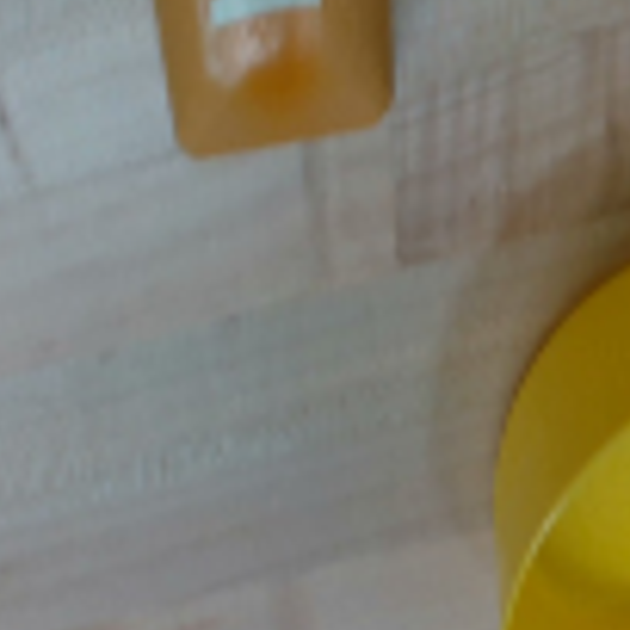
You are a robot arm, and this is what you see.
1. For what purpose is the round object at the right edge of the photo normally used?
It is normally used for holding things, such as food.
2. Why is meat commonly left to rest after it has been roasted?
Resting allows the juices to redistribute, so that the meat stays moist when it is carved.
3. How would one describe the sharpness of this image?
Blurry and low in detail.
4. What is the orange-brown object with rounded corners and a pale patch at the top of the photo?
It appears to be the end of a bottle or similar container with a pale label, although it is only partly visible.
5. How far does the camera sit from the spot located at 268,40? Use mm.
135
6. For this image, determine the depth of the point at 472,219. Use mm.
183
